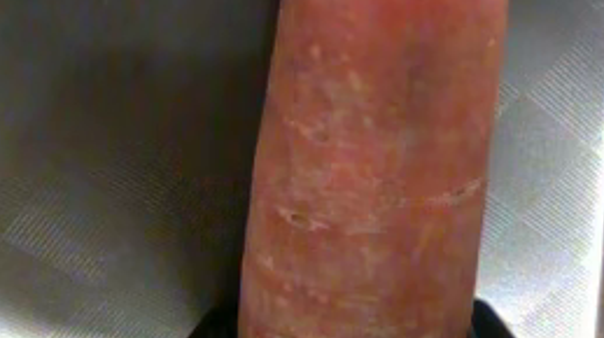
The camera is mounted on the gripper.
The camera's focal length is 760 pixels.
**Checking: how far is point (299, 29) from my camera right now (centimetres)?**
About 7.0cm.

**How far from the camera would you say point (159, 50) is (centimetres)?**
Its depth is about 7.9cm.

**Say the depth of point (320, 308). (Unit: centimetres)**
It's 7.4cm away.

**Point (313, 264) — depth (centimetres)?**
Around 7.3cm.

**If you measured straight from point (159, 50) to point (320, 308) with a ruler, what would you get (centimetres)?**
Estimated: 3.1cm.

